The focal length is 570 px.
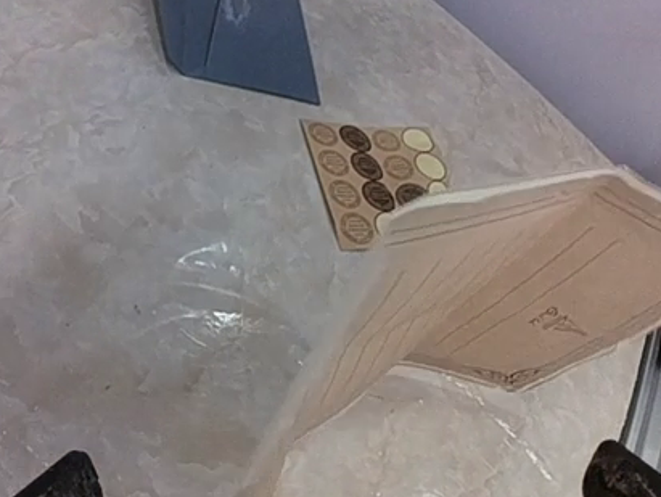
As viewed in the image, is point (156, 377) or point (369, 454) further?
point (369, 454)

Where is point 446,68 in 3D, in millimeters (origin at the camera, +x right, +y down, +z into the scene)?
(121, -186, 562)

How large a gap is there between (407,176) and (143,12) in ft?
0.804

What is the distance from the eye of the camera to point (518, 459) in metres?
0.330

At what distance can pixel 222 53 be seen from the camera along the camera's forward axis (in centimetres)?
41.6

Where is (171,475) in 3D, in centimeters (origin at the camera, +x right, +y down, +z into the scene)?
(-7.2, 10.5, 24.1)

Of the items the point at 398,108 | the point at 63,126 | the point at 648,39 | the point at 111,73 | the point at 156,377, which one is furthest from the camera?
the point at 648,39

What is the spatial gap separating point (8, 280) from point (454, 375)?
25.7 centimetres

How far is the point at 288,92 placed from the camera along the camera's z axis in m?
0.423

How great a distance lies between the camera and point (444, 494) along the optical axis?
295 millimetres

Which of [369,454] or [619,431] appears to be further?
[619,431]

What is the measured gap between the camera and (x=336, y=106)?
44.2 cm

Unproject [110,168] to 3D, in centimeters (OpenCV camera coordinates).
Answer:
(-13.0, -4.6, 31.6)

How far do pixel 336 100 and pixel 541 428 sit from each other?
0.293 metres

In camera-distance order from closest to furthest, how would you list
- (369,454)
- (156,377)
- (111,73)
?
(156,377), (369,454), (111,73)

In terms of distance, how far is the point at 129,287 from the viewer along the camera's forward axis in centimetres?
28.2

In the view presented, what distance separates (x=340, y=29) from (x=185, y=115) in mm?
218

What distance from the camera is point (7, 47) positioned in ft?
1.066

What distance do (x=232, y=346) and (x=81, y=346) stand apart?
78 millimetres

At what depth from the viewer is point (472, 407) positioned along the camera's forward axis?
0.337 m

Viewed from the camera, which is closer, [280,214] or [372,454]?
[372,454]

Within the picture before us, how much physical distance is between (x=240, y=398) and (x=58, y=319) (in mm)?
98

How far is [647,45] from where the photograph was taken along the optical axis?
597 millimetres
